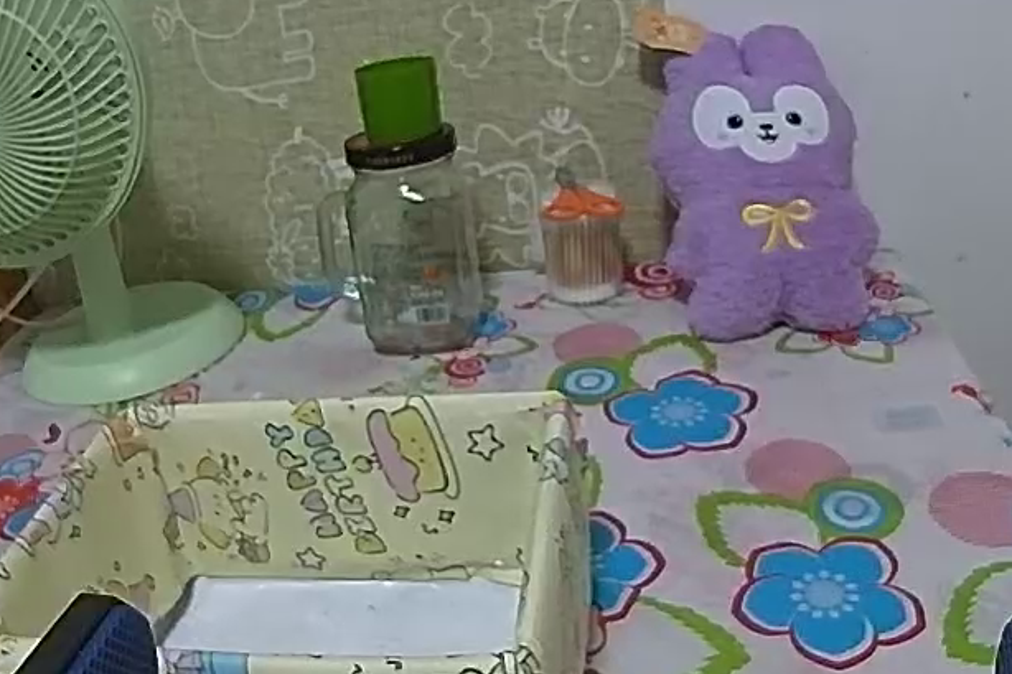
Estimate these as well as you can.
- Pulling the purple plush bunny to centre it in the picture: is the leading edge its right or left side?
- left
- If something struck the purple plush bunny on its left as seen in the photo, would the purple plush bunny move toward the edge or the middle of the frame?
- the edge
